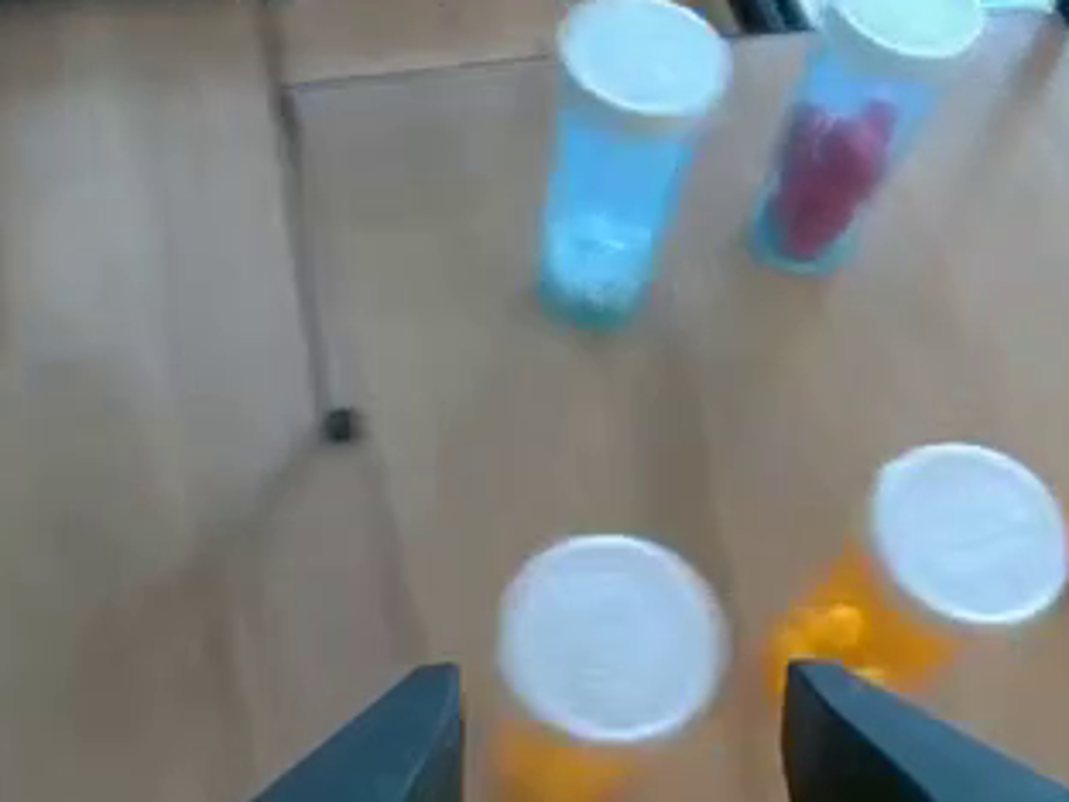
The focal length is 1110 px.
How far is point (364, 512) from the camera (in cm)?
35.9
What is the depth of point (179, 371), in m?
0.374
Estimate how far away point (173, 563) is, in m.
0.345
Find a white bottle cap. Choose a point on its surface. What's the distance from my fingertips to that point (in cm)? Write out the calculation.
Where the fingertips would meet: pixel (642, 703), depth ≈ 10.9 cm
White bottle cap: pixel (639, 46), depth ≈ 17.6 cm
Ahead = object depth − fingertip depth = 17.6 − 10.9 = 6.7 cm
Right of the fingertips ≈ 0.6 cm
Down from the fingertips ≈ -9.3 cm
Straight-line distance = √(ahead² + right² + down²) = √(6.7² + 0.6² + (-9.3)²) = 11.5 cm
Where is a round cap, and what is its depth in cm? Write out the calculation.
Pixel: (608, 611)
Opposite edges: (501, 639), (724, 639)
Apparent size = 724 − 501 = 223 px
True size ≈ 2.7 cm
Distance = focal length × true size / apparent size = 1110 × 2.7 / 223 = 13.4 cm
